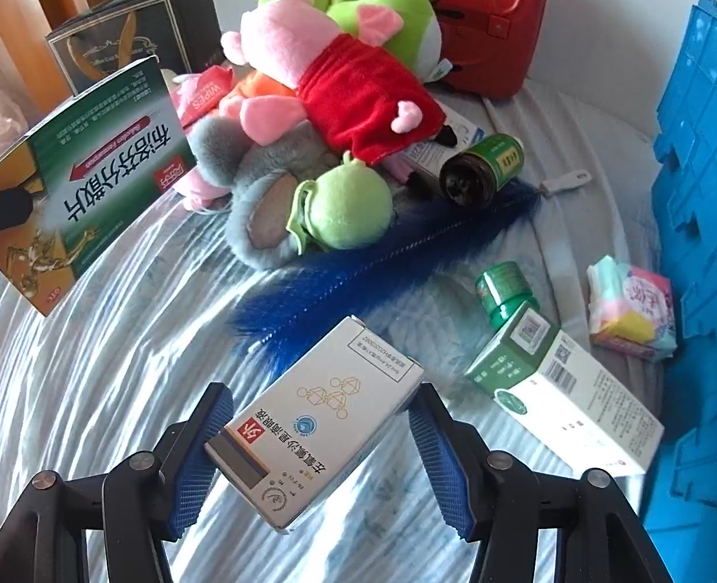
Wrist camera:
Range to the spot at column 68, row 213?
14.1 cm.

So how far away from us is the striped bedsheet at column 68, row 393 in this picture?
22.6 cm.

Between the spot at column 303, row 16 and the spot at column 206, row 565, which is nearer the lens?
The spot at column 206, row 565.

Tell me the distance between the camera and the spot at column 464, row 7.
30.4 cm.

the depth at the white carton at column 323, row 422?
8.9 cm.

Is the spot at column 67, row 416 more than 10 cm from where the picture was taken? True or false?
True.

